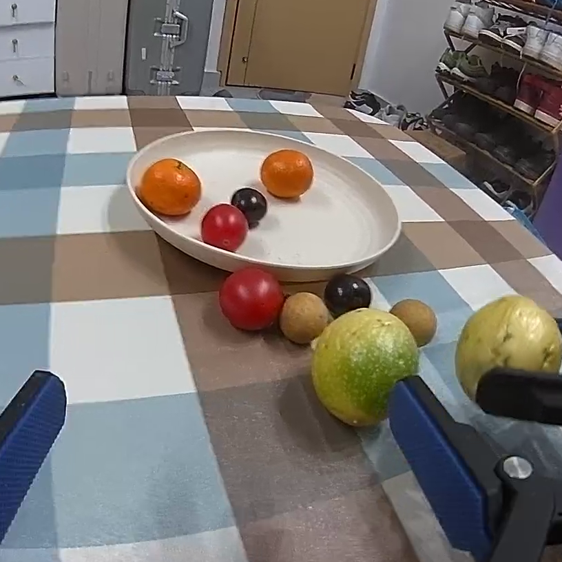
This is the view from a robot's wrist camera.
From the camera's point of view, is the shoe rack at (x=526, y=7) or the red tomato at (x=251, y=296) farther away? That's the shoe rack.
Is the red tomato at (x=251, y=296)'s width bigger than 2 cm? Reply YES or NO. YES
